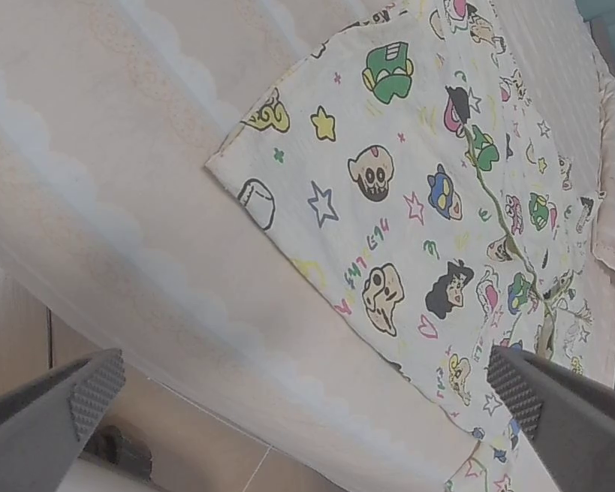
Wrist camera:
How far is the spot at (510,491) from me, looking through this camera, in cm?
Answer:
~44.0 centimetres.
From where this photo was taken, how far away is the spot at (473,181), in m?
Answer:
~0.334 metres.
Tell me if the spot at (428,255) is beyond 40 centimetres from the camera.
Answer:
No.
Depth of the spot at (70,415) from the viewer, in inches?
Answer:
~3.0 inches.
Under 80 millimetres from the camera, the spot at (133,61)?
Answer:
No.
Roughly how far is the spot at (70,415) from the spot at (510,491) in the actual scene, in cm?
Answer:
~55.7 centimetres.
